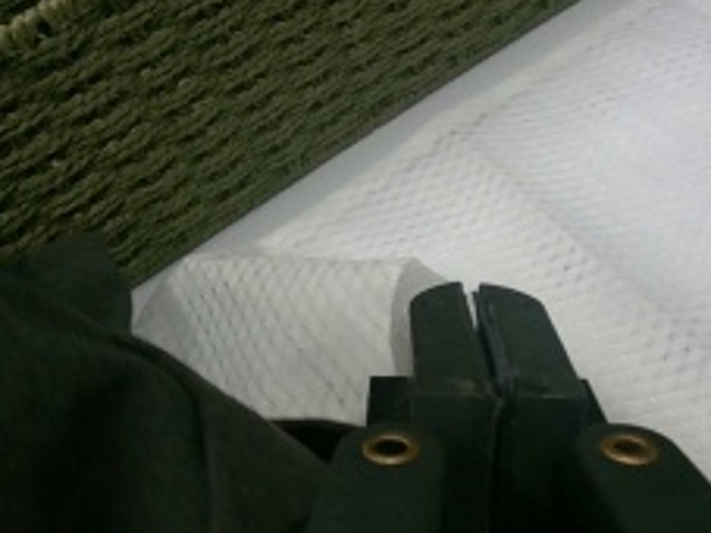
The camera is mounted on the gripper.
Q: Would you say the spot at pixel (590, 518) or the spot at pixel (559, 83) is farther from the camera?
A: Looks like the spot at pixel (559, 83).
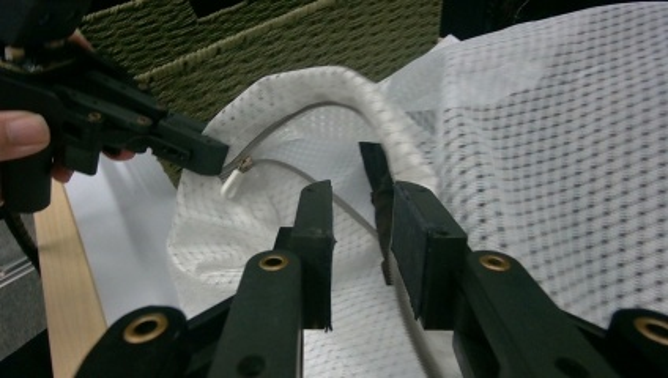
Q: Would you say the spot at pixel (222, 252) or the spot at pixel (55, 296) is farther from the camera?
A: Looks like the spot at pixel (55, 296).
